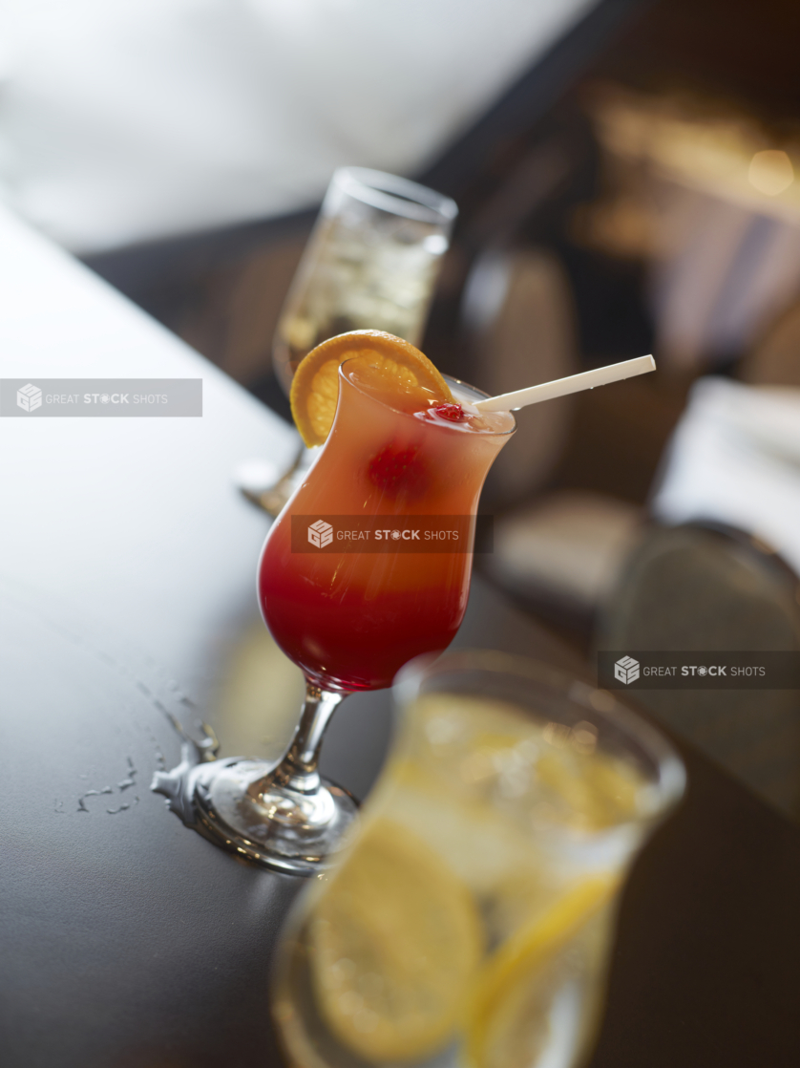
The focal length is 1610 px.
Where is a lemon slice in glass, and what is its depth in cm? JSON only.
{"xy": [392, 949], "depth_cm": 44.6}
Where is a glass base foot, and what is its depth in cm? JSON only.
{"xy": [270, 815], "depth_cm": 60.2}
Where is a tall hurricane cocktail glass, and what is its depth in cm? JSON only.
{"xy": [354, 598], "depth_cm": 58.8}
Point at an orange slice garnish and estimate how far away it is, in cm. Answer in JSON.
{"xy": [378, 358], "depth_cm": 60.0}
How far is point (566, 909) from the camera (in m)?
0.44
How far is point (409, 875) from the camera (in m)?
0.45
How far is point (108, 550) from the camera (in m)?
0.75
